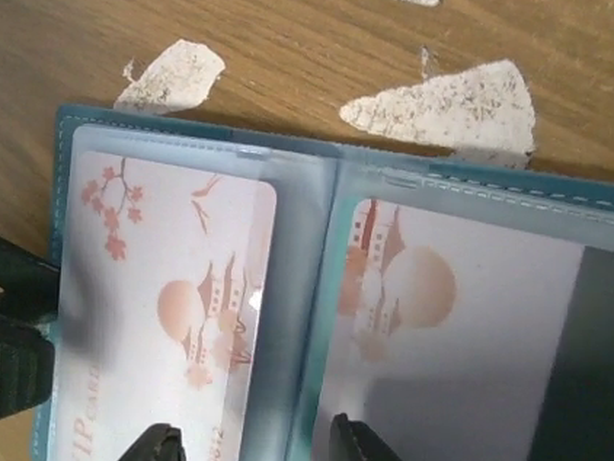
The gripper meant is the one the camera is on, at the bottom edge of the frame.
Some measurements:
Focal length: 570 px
Operator: I'm the arm. In my wrist camera, how far is the card at (168, 242) above or below where I'm pointing (centimeters)?
Robot: 2.3 cm up
Operator: find the forward offset of the card at (168, 242) from the fingertips along the gripper's pointing direction
Report lengths in centimeters.
Robot: ~3.6 cm
Operator: does the gripper need to shift left to line up with the card at (168, 242)
True or false?
Robot: true
